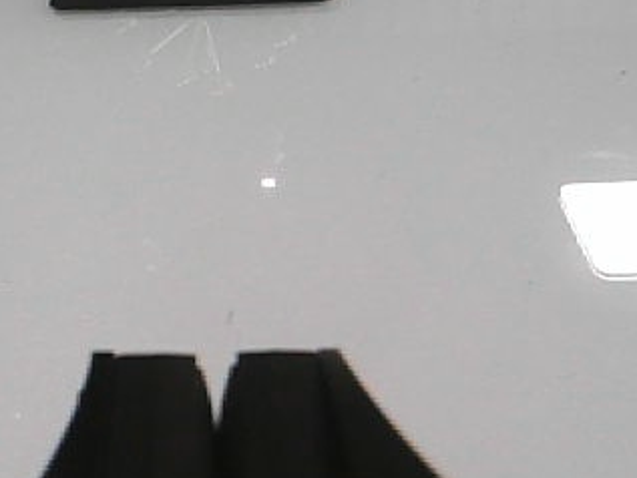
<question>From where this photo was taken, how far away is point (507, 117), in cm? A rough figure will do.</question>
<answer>46 cm.</answer>
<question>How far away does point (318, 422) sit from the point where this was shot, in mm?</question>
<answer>101 mm.</answer>
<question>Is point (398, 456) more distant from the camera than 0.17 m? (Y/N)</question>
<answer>N.</answer>
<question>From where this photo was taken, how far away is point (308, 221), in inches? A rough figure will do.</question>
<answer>15 in.</answer>
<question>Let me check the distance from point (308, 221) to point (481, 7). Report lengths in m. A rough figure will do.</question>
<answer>0.22 m.</answer>
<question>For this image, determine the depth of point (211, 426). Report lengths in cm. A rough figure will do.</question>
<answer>10 cm.</answer>
